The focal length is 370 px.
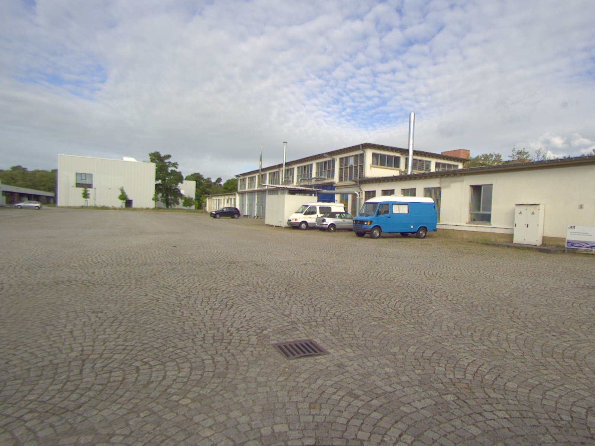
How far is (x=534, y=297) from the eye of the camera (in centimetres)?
675

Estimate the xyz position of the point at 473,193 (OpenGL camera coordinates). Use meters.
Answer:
(11.26, 1.83, -22.65)

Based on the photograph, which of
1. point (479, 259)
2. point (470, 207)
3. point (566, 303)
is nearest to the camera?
point (566, 303)

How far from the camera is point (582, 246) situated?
16.2m

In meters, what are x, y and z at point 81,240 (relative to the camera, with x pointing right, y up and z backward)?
(-7.26, -0.57, -12.85)

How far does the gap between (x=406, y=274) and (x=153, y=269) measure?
19.5ft

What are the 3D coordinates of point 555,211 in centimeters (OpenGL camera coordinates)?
(1273, 57, -1731)

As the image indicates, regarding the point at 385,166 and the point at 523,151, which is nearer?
the point at 385,166

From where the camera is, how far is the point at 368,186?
31.4m

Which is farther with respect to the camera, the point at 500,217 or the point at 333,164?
the point at 333,164

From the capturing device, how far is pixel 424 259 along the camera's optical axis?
11.3 meters

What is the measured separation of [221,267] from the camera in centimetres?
899

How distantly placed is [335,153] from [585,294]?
31211 mm

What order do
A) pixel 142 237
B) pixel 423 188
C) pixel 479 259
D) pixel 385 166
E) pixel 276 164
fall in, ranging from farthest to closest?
pixel 276 164, pixel 385 166, pixel 423 188, pixel 142 237, pixel 479 259

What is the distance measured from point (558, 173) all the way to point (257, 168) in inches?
1805

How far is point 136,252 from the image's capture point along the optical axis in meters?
10.2

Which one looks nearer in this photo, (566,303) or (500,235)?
(566,303)

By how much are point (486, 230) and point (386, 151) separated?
14.7m

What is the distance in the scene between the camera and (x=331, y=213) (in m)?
26.1

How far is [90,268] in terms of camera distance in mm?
8223

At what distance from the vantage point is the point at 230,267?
29.4ft

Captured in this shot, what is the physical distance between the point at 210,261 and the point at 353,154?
26999 mm

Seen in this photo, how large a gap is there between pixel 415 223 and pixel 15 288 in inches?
760
